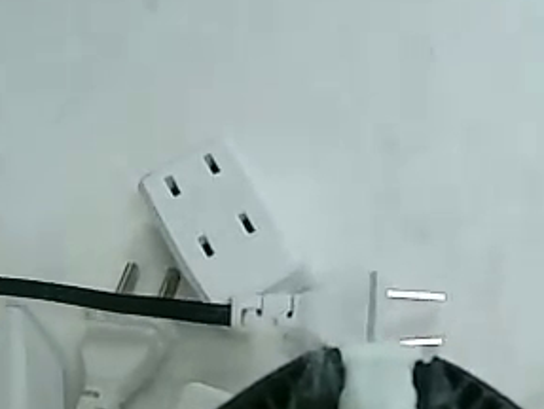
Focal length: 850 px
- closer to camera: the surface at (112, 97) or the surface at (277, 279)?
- the surface at (277, 279)
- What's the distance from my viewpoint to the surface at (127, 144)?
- 28.3cm
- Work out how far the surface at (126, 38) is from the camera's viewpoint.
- 30.8cm
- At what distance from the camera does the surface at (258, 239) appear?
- 23.0cm
